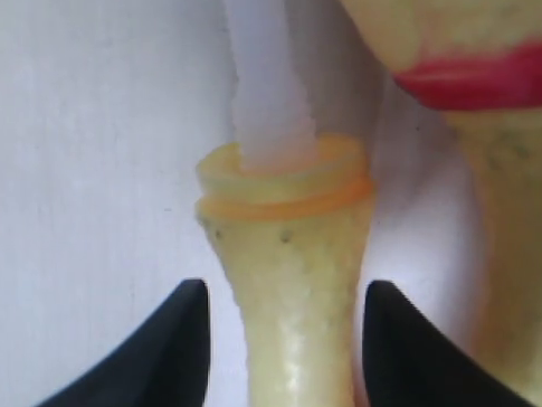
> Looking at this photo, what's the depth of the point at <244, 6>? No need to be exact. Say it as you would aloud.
Fourteen centimetres.
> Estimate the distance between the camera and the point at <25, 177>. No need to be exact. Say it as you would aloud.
Sixteen centimetres.
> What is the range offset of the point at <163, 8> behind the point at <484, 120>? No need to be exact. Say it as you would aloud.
Five centimetres.
